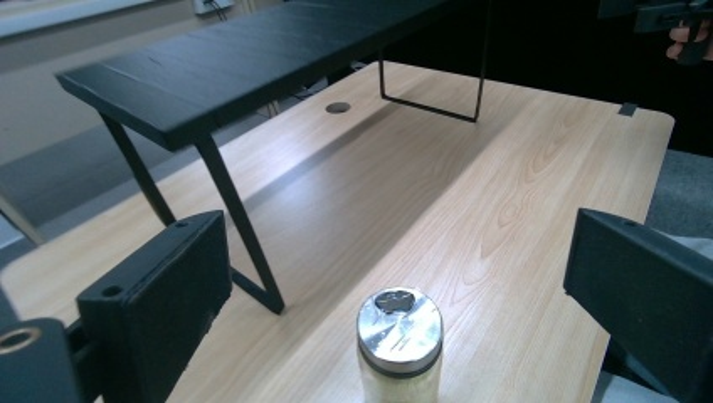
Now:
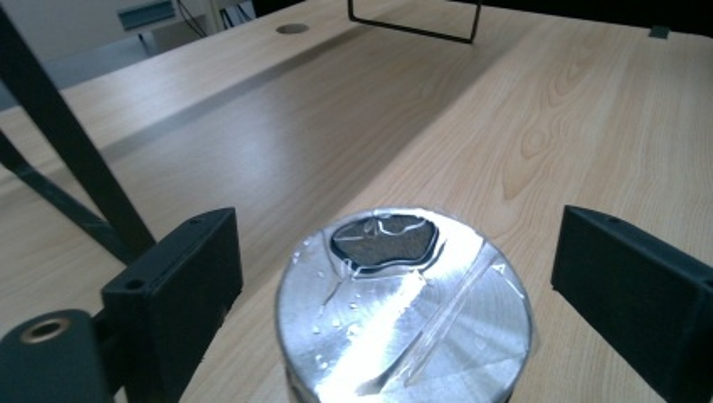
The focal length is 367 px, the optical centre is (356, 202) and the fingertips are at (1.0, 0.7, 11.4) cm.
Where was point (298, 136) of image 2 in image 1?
[346, 209]
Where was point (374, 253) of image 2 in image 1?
[391, 306]
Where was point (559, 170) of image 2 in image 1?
[521, 236]
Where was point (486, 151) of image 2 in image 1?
[474, 221]
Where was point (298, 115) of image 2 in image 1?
[345, 190]
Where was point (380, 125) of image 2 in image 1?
[403, 198]
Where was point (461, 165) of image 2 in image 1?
[456, 231]
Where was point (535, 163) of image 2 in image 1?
[506, 230]
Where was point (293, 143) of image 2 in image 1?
[342, 214]
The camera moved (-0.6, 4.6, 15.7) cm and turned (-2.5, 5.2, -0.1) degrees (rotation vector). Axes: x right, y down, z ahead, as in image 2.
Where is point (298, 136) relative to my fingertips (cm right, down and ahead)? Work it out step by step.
Same point in image 1: (346, 209)
Lens distortion: small
Without the rotation = (346, 209) rotated by (2.5, -5.2, 0.1) degrees = (312, 193)
Shift in y = 193 − 136 = 57 px
Pixels from centre = 193 − 202 = -9 px
Depth = (focal length × move down − pixels from centre × move ahead) ÷ shift = (367 × 4.6 − (-9) × 15.7) ÷ 57 = (1688.2 − (-141.3)) ÷ 57 = 1829.5 ÷ 57 = 32.1 cm
Right of the camera = (x − centre x) × depth ÷ focal length = (298 − 356) × 32.1 ÷ 367 = -5.1 cm
Down from the camera = (y − centre y) × depth ÷ focal length = (136 − 202) × 32.1 ÷ 367 = -5.8 cm
From the fingertips = (right, down, depth) − fingertips = (-5.1, -5.8, 32.1) − (1.0, 0.7, 11.4) = (-6.1, -6.5, 20.7) cm
Is that point where the fingertips would close? no
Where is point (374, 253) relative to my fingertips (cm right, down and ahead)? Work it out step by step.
Same point in image 1: (391, 306)
Lens distortion: small, but the point shifts too little to triangulate reliably
Depth ≈ 11.2 cm
Right of the camera = (x − centre x) × depth ÷ focal length = (374 − 356) × 11.2 ÷ 367 = 0.5 cm
Down from the camera = (y − centre y) × depth ÷ focal length = (253 − 202) × 11.2 ÷ 367 = 1.6 cm
From the fingertips = (right, down, depth) − fingertips = (0.5, 1.6, 11.2) − (1.0, 0.7, 11.4) = (-0.5, 0.9, -0.2) cm
Is that point where the fingertips would close? yes
